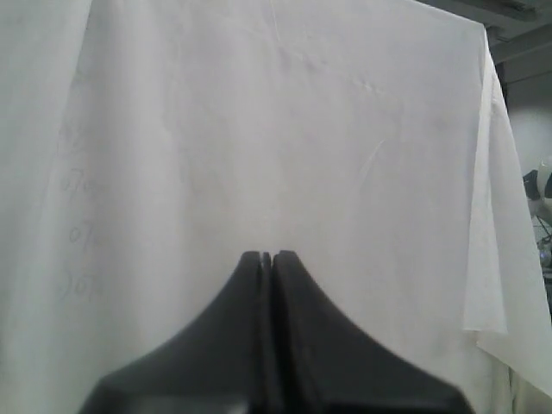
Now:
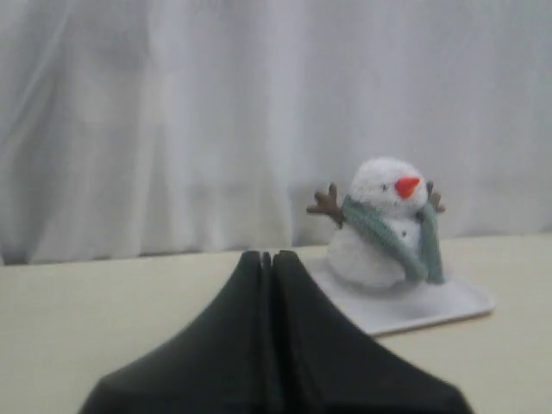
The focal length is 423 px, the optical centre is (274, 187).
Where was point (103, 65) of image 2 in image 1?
out of view
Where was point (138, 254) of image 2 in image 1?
out of view
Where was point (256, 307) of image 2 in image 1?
on the gripper
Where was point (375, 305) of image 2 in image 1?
out of view
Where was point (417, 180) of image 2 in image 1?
out of view
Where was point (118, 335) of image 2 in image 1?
out of view
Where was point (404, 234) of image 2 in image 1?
out of view
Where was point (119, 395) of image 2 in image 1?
on the gripper
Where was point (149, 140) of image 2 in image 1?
out of view
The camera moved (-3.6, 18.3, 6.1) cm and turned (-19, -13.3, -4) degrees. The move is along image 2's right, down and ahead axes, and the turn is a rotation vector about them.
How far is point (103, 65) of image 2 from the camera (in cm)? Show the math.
Same point in image 1: out of view, so can't triangulate
Estimated depth ≈ 59.3 cm
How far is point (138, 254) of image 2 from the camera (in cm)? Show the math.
Same point in image 1: out of view, so can't triangulate
Estimated depth ≈ 68.2 cm
